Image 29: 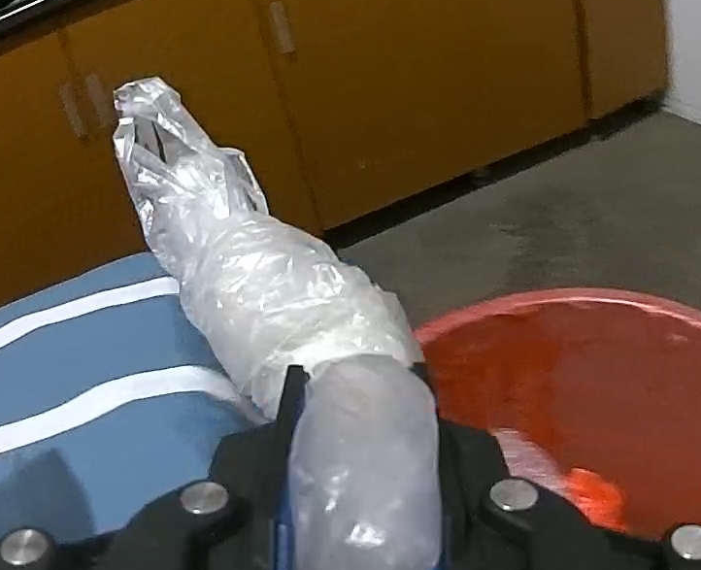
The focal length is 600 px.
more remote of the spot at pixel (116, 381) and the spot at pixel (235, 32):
spot at pixel (235, 32)
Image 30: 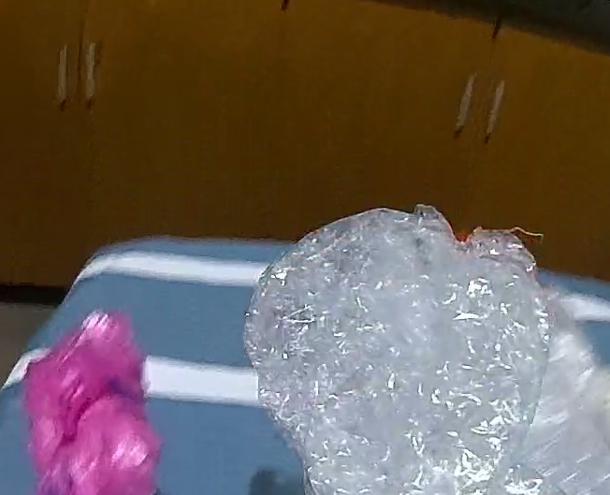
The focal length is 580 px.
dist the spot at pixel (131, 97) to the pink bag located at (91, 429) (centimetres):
94
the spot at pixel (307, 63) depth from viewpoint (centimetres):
101
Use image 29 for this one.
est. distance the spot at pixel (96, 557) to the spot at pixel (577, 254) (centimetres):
122
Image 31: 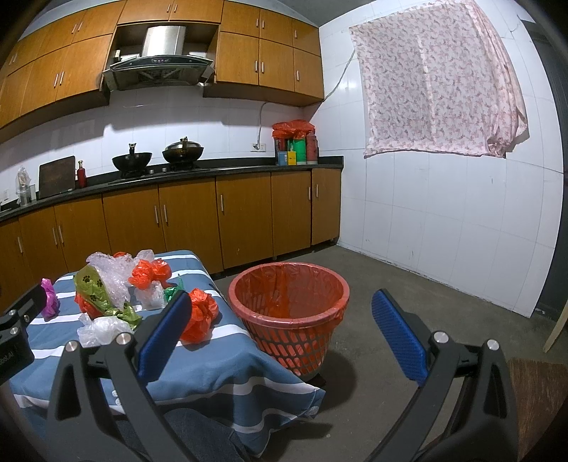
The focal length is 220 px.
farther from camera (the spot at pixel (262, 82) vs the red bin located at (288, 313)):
spot at pixel (262, 82)
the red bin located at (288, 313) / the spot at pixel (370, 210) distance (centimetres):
138
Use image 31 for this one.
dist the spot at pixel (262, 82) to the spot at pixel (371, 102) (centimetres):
93
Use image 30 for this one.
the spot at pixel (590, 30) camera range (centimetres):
95
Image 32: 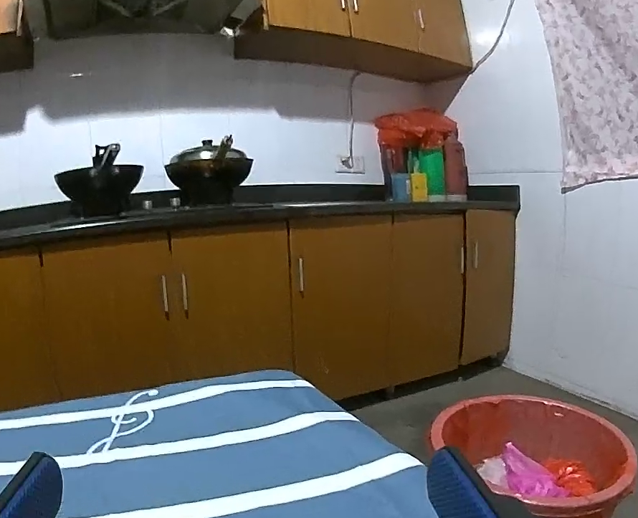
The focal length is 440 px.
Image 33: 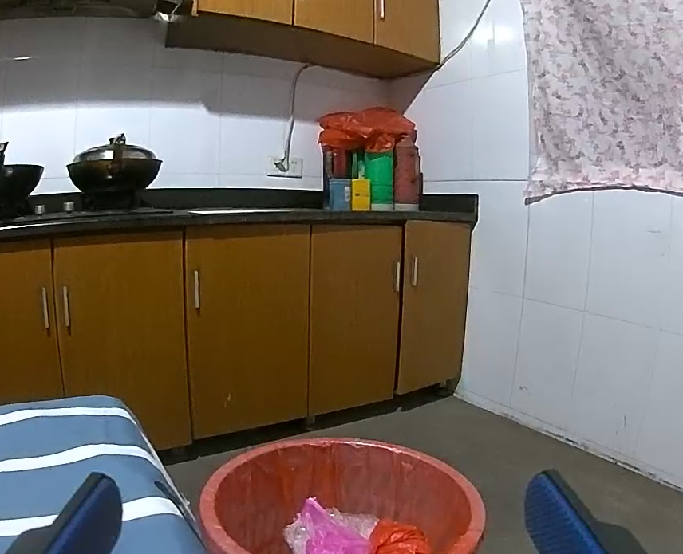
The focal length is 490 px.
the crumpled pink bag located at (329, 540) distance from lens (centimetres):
41
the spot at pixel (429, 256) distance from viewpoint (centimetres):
183
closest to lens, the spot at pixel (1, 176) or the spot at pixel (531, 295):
spot at pixel (1, 176)
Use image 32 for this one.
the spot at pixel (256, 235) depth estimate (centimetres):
134
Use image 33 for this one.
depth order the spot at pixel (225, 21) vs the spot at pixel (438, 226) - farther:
spot at pixel (438, 226)
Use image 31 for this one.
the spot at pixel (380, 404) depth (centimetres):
52
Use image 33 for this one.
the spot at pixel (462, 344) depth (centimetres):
200
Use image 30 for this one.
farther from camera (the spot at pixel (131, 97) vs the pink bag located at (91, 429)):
spot at pixel (131, 97)
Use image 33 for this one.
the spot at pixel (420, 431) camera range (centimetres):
169
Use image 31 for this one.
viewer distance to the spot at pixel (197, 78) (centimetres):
140
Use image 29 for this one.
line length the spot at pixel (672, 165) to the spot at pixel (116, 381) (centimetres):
143
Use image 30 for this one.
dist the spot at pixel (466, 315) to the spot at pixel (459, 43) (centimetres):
96
